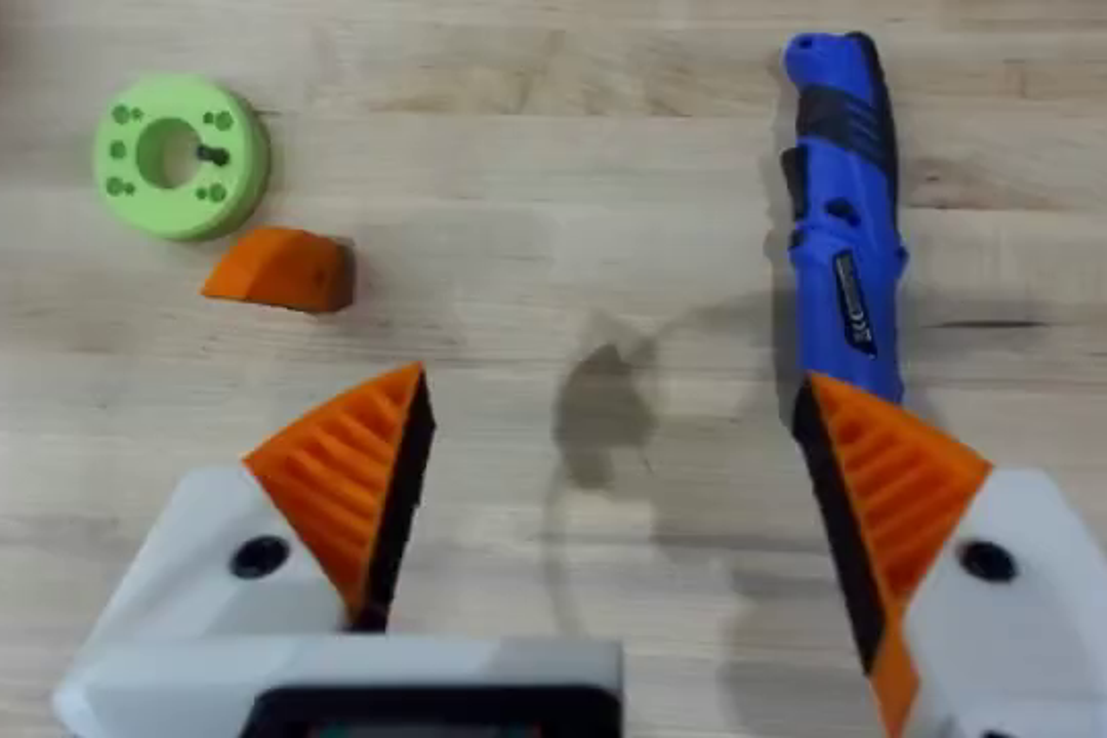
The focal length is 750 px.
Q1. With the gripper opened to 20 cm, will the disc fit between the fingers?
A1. Yes

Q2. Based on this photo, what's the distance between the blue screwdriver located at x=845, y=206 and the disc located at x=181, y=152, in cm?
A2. Somewhere around 35.4 cm.

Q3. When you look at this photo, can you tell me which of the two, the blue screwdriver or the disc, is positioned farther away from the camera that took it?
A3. That's the disc.

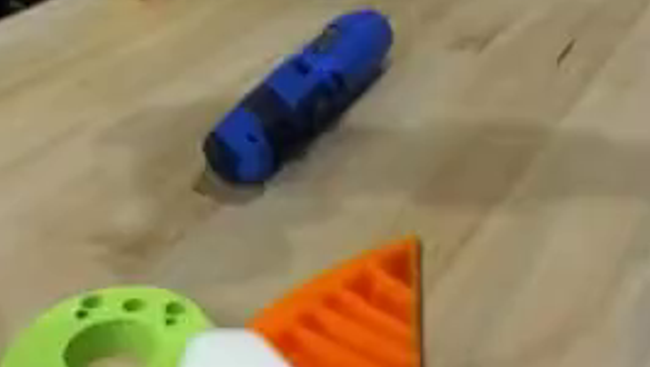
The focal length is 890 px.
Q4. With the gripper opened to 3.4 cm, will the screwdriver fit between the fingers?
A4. No

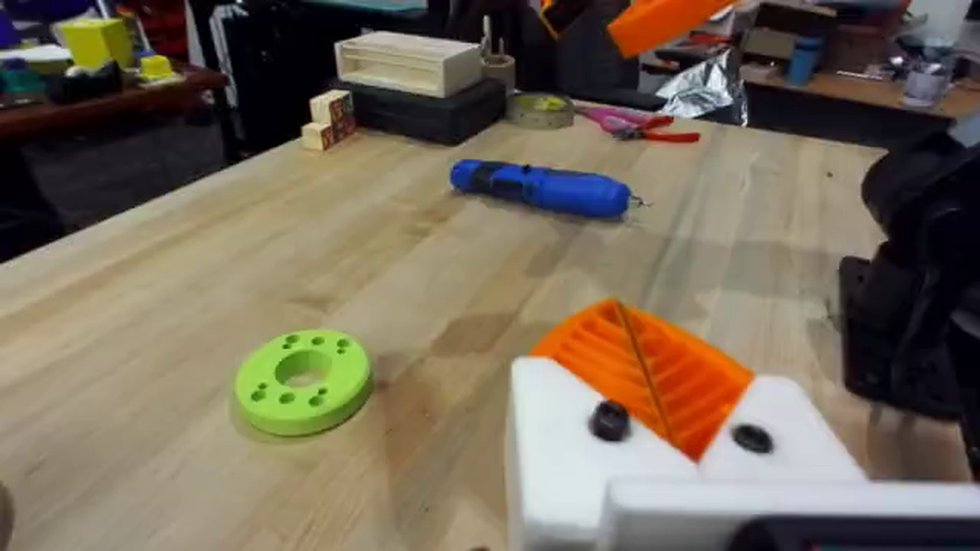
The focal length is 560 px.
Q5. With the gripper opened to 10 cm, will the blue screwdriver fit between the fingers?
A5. Yes

